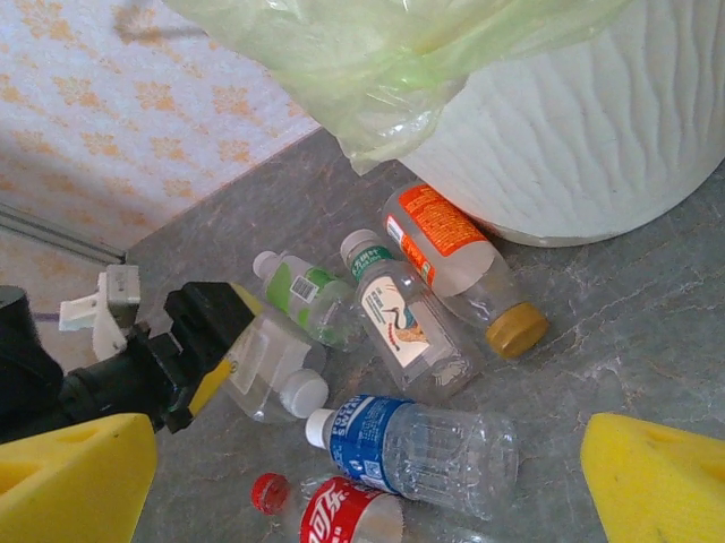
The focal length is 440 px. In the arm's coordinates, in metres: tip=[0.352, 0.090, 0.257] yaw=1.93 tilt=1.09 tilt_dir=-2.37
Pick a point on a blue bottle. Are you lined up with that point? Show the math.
Blue bottle: pixel (408, 441)
Going straight down, the gripper lands at: (616, 478)
Offset right in the image ≈ -0.105 m
Offset up in the image ≈ 0.023 m
Image right, in the arm's axes = (cos(yaw), sin(yaw)) = (cos(1.93), sin(1.93)) = (-0.352, 0.936)
Image up, in the arm's axes = (-sin(yaw), cos(yaw)) = (-0.936, -0.352)
Move = offset right · image right + offset up · image up = -0.105 · (-0.352, 0.936) + 0.023 · (-0.936, -0.352) = (0.015, -0.106) m
Goal = tip + move = (0.352, 0.090) + (0.015, -0.106) = (0.367, -0.016) m
Length of the move = √(0.015² + (-0.106)²) = 0.107 m
Lined up (within 0.02 m)? 0.107 ≥ 0.02, so no
